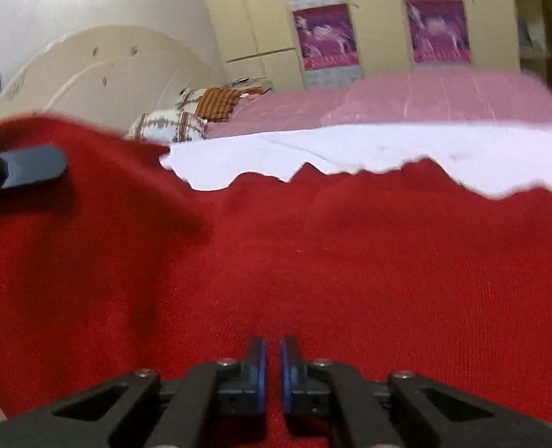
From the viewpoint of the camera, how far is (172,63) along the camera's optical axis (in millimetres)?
2077

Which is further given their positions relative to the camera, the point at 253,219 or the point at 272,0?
the point at 272,0

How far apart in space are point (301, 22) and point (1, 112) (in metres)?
1.977

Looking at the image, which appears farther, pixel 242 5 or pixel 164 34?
pixel 242 5

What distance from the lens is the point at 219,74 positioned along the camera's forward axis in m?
2.646

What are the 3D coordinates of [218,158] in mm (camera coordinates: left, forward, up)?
(67, 433, 77)

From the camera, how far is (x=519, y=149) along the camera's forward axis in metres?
0.304

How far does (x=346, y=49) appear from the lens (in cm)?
236.8

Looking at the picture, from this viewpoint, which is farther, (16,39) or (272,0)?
(272,0)

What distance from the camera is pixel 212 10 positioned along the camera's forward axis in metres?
2.453

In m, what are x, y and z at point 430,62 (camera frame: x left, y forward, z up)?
(-1.032, 2.222, 1.121)

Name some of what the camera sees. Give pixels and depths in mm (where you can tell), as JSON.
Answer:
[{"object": "floral bedsheet", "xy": [387, 150], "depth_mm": 347}, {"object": "red garment", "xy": [337, 271]}]

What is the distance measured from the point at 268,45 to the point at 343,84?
0.604 metres

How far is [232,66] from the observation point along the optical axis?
8.817ft

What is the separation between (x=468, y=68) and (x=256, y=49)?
150.3cm

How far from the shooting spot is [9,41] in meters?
1.153

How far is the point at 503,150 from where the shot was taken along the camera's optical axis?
30.7 cm

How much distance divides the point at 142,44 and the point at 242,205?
1.991 meters
